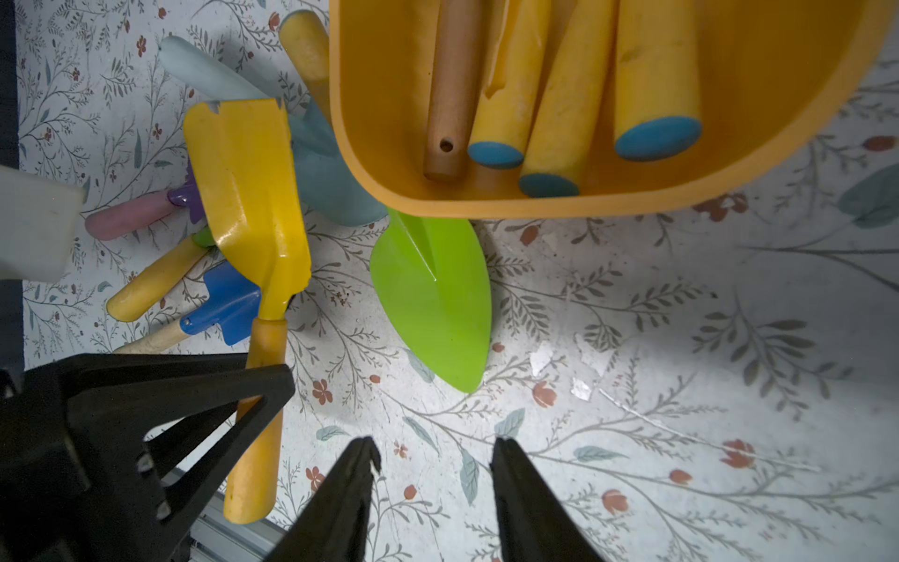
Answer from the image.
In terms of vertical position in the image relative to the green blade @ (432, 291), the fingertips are further down.
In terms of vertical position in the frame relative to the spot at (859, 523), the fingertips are further up.
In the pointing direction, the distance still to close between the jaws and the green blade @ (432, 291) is 10.3 centimetres.
